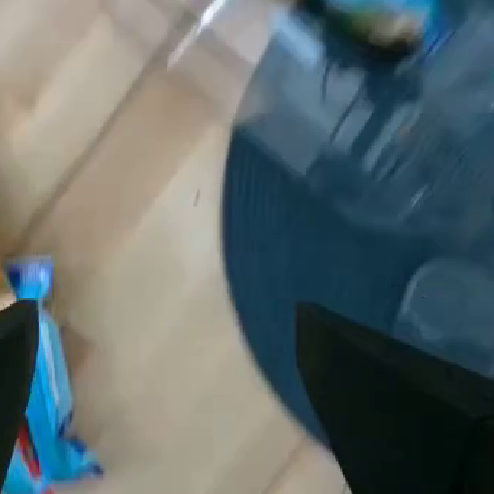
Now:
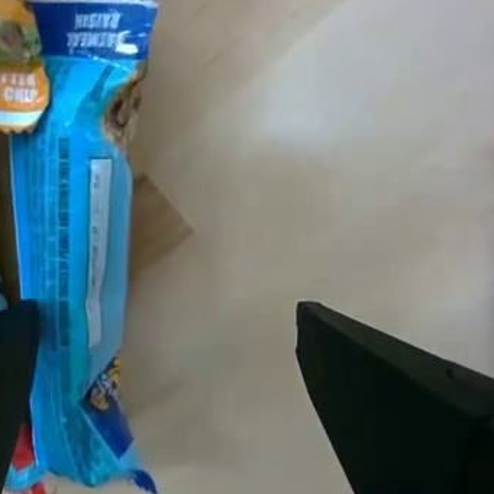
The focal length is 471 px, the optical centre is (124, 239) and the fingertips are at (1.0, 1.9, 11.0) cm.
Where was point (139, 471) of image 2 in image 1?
[94, 466]
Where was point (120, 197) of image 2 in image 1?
[55, 337]
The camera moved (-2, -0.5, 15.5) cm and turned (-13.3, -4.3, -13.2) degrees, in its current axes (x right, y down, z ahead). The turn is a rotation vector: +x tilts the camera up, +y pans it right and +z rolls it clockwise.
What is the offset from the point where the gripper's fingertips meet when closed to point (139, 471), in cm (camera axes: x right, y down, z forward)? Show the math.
Match in image 1: (94, 466)
Lens distortion: small
With the camera's turn undone = (94, 466) rotated by (13.3, 4.3, 13.2) degrees = (95, 335)
Parallax in y = 335 − 471 = -136 px
Pixels from centre = 335 − 239 = 96 px
Depth = (focal length × move down − pixels from centre × move ahead) / parallax = (471 × (-0.5) − 96 × 15.5) / (-136) = (-235.5 − 1488) / (-136) = -1723.5 / (-136) = 12.7 cm
Right of the camera = (x − centre x) × depth / focal length = (139 − 124) × 12.7 / 471 = 0.4 cm
Down from the camera = (y − centre y) × depth / focal length = (471 − 239) × 12.7 / 471 = 6.3 cm
From the fingertips = (right, down, depth) − fingertips = (0.4, 6.3, 12.7) − (1.0, 1.9, 11.0) = (-0.6, 4.4, 1.7) cm
Would closing now pinch that exact spot? no
